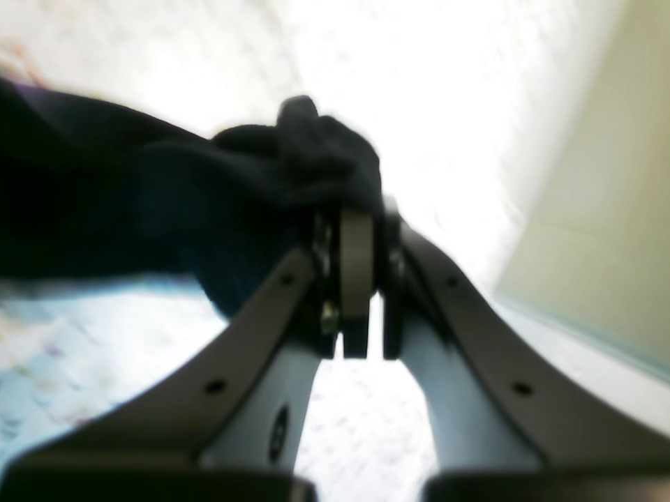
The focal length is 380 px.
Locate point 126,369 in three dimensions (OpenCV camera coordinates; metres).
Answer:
(-0.154, 0.089, 0.298)

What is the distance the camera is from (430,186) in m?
0.375

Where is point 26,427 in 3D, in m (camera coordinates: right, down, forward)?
(-0.212, 0.122, 0.281)

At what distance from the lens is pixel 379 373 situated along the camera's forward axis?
40.1cm

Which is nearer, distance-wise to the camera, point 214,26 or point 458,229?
point 214,26

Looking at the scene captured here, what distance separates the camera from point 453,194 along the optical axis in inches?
15.33

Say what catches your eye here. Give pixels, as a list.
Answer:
- t-shirt [60,195]

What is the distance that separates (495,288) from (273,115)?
1.041ft

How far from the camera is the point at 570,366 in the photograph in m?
0.554

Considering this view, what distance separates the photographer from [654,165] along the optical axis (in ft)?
1.056

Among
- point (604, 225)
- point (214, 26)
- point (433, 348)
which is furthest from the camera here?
point (604, 225)

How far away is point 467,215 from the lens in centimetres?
40.3

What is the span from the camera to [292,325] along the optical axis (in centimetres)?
7.5

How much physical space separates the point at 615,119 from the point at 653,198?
10.9 centimetres

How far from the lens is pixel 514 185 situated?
422mm

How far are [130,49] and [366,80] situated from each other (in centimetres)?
17.1

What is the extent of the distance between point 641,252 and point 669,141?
10.8 centimetres

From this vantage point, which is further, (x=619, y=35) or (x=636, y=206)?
(x=619, y=35)
